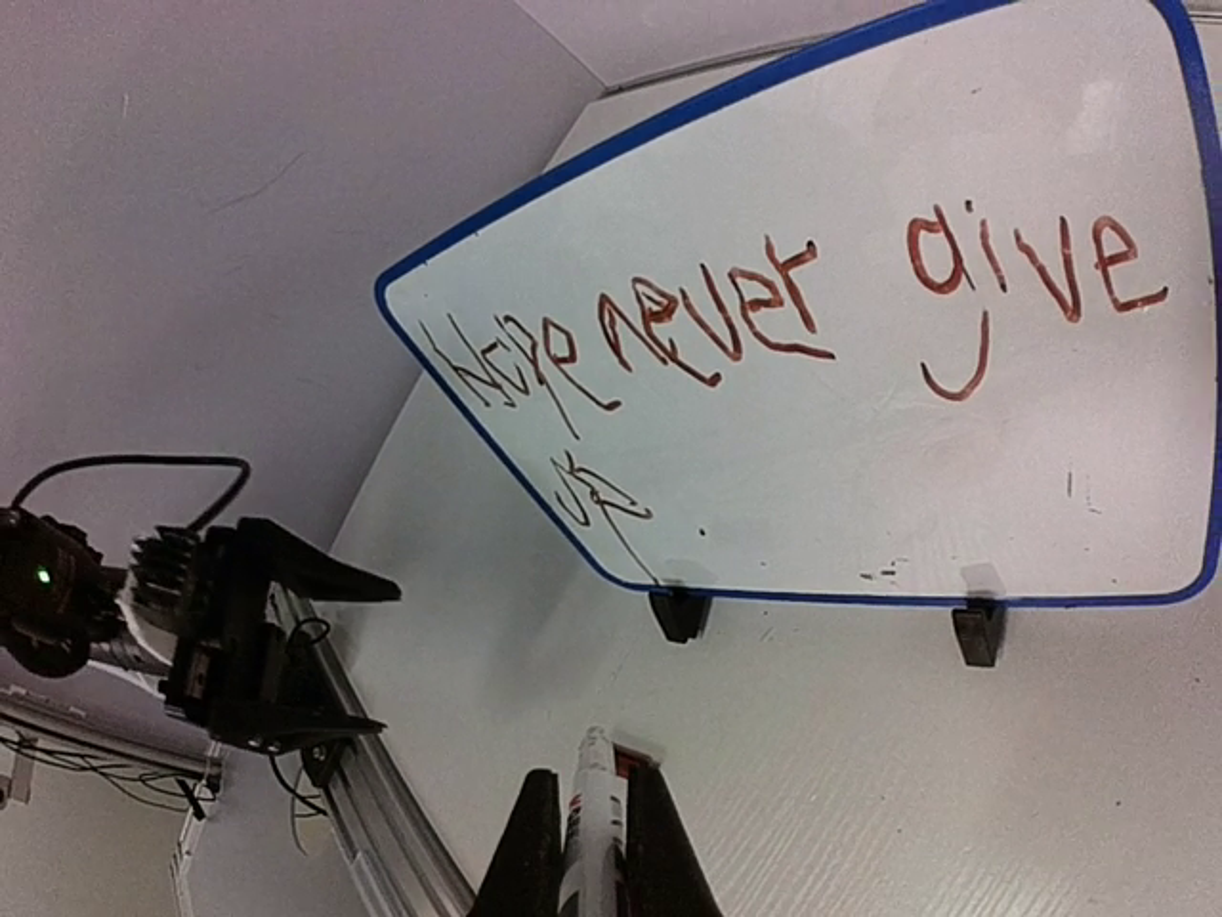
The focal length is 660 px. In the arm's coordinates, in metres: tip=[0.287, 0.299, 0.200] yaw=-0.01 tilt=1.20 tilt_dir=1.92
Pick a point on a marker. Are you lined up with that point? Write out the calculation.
Marker: at (592, 812)
Where the gripper would land if it went straight down: (612, 787)
Offset right in the picture ≈ 0.003 m
Offset up in the picture ≈ -0.004 m
Picture right, in the arm's axes = (cos(yaw), sin(yaw)) = (cos(-0.01), sin(-0.01)) = (1.000, -0.010)
Picture up, in the arm's axes = (-sin(yaw), cos(yaw)) = (0.010, 1.000)
Move = offset right × picture right + offset up × picture up = 0.003 × (1.000, -0.010) + (-0.004) × (0.010, 1.000) = (0.003, -0.004) m
Target = tip + move = (0.287, 0.299) + (0.003, -0.004) = (0.290, 0.295) m
Distance to move = √(0.003² + (-0.004)²) = 0.005 m
Lined up (within 0.02 m)? 0.005 < 0.02, so yes
